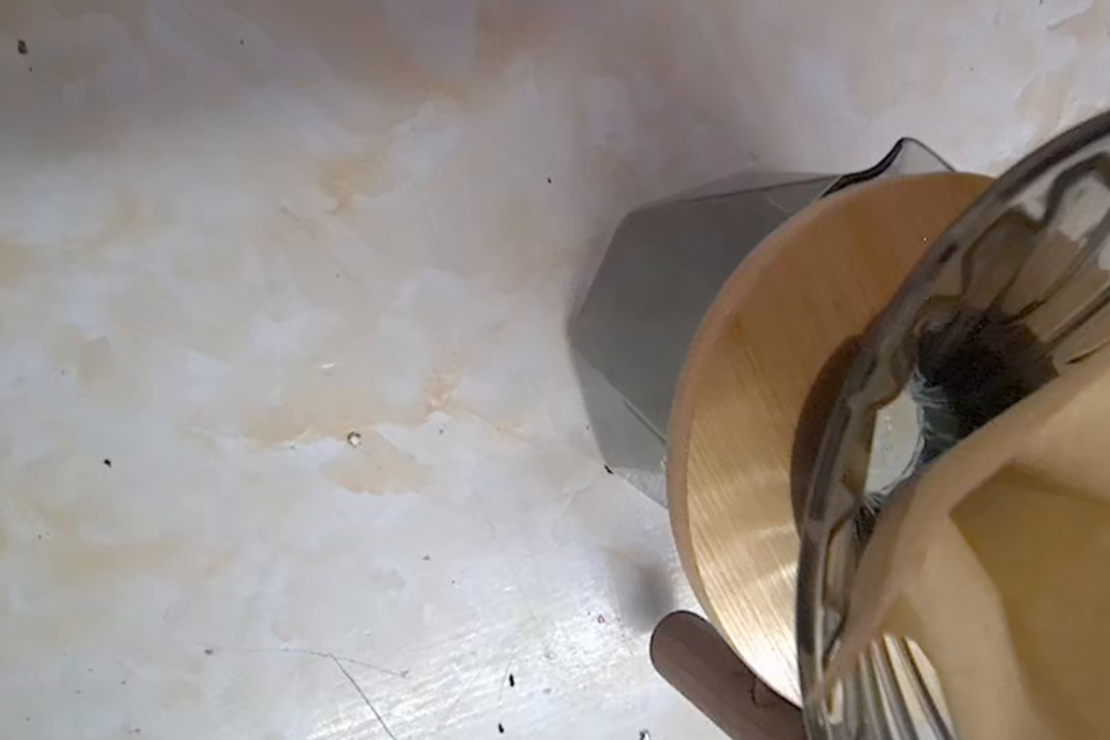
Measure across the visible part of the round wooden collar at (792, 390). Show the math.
True size ≈ 7.7 cm
Edges: (709, 614), (869, 183)
Size in the image = √((869 - 709)² + (614 - 183)²) = 460 px
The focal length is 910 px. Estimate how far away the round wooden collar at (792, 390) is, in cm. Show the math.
Depth = focal length × true size / size in the image = 910 × 7.7 / 460 = 15.2 cm
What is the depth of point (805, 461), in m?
0.163
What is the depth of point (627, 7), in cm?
24.9
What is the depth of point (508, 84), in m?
0.244
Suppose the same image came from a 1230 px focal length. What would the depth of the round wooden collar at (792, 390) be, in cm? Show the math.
Depth = focal length × true size / size in the image = 1230 × 7.7 / 460 = 20.6 cm
